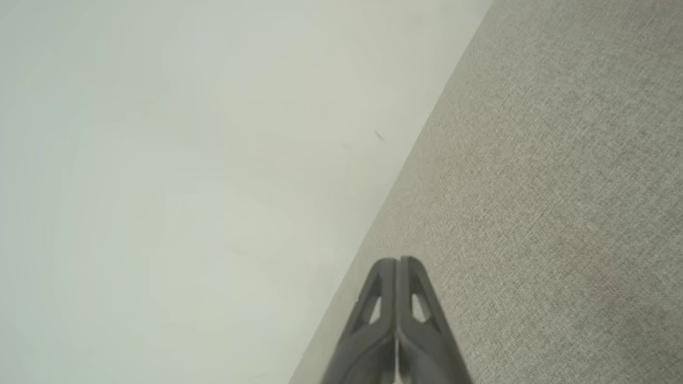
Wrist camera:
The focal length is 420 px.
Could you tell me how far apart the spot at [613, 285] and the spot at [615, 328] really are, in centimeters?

My estimate is 1.8 cm.

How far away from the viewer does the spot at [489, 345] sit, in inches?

Looks like 8.0 in.

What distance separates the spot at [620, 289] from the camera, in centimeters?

I'd say 14.6 cm.

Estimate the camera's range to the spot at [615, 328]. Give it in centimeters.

Roughly 14.1 cm from the viewpoint.

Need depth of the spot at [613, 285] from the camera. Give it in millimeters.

The depth is 149 mm.

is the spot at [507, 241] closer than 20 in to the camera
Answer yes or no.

yes

